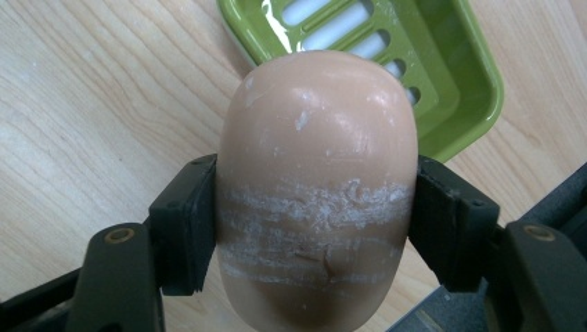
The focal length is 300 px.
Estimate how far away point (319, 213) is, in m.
0.072
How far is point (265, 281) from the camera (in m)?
0.080
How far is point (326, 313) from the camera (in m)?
0.080
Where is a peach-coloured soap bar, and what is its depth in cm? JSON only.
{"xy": [319, 151], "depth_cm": 6.9}
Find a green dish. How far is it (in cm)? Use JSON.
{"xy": [427, 29], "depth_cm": 14.4}
